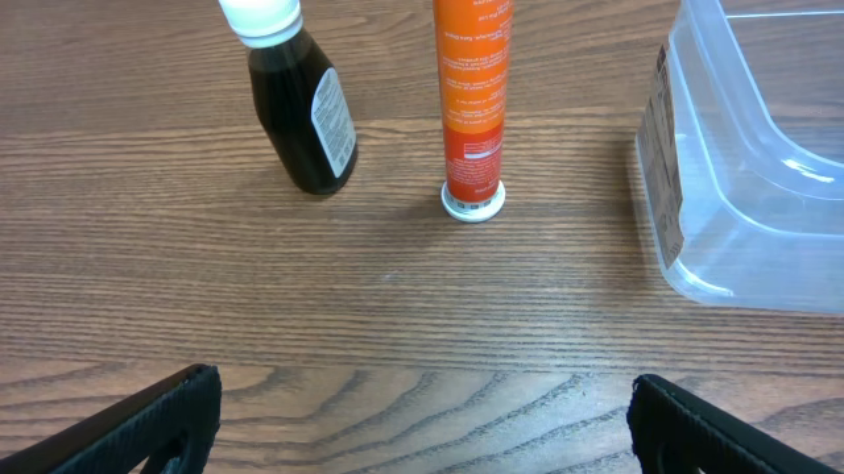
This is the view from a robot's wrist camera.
Question: If a box is put right beside the orange tube on its left-hand side in the picture, is it horizontally closer to the white cap at column 265, row 21 than the orange tube is?
Answer: yes

Question: A vertical line sweeps across the photo from right to left. Which does it reach last, the orange tube or the white cap at column 265, row 21?
Answer: the white cap

